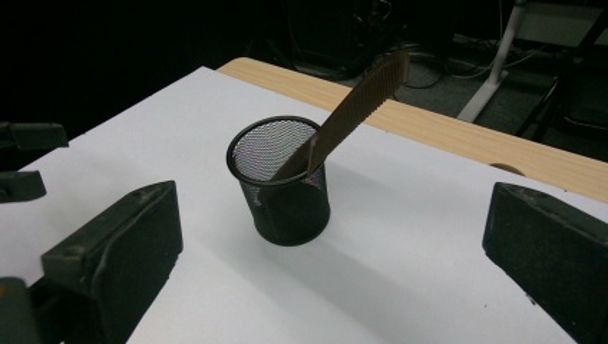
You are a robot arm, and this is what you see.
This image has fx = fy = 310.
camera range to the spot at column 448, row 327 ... 10 in
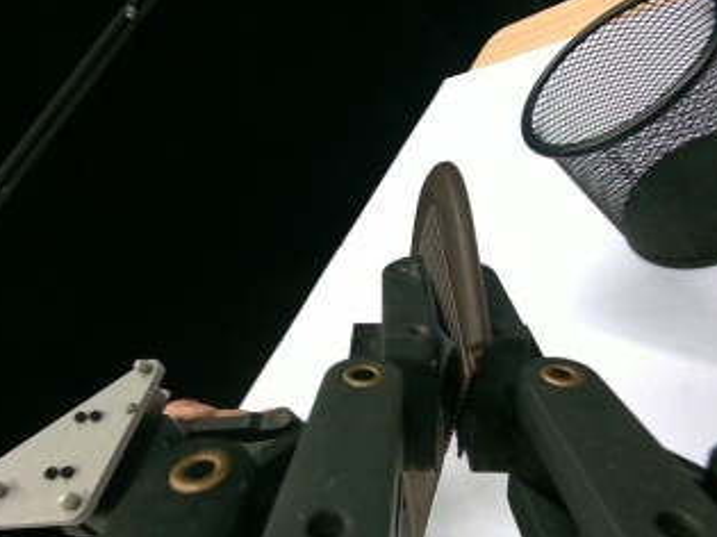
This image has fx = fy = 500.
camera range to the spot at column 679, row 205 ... 8 in
